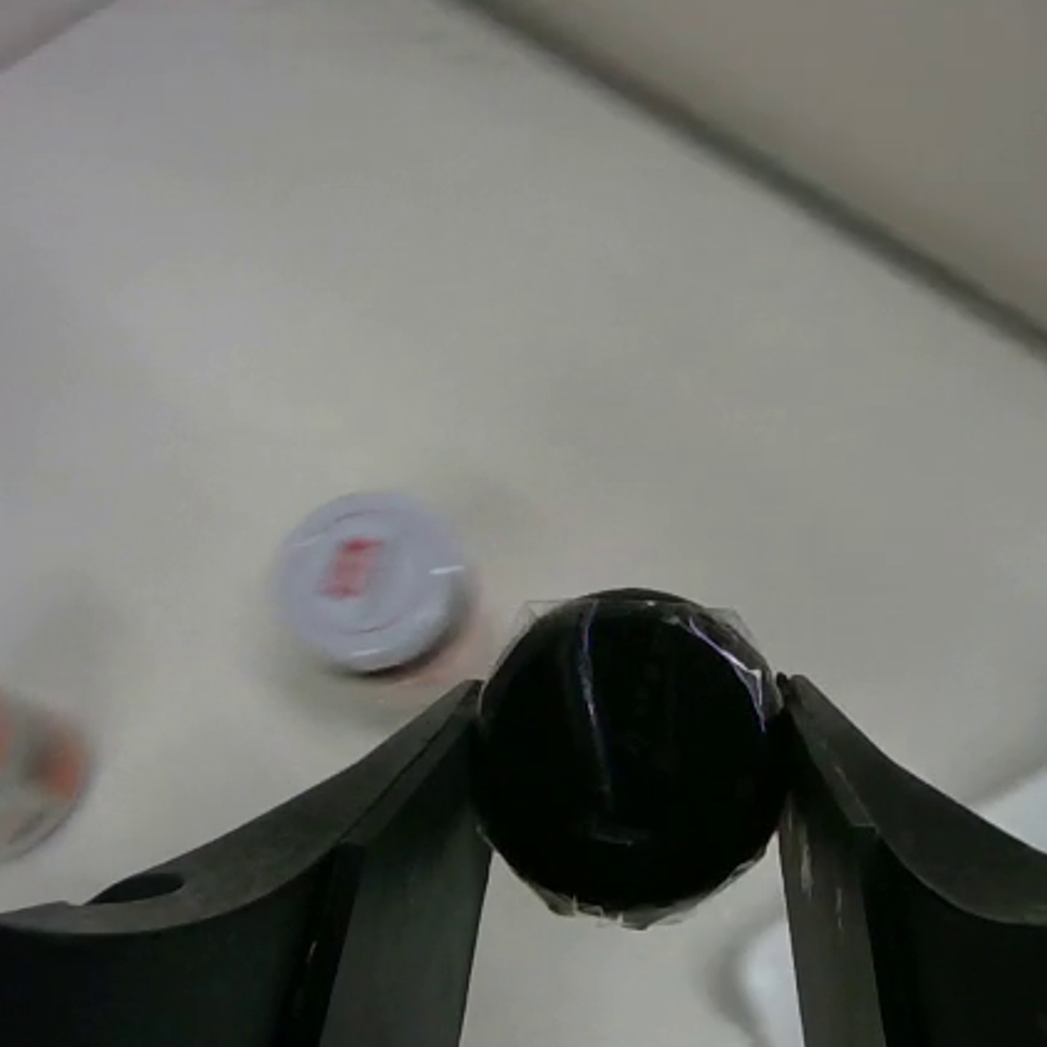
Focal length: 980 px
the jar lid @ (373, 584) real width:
0.061 meters
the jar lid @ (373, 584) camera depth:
0.319 meters
